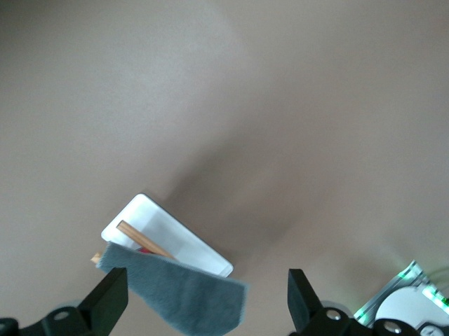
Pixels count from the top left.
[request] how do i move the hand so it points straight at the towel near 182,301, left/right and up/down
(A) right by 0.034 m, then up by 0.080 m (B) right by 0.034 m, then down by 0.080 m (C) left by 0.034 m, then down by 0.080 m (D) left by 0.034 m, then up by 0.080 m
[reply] C
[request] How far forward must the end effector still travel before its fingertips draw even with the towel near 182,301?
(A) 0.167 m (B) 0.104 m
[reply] B
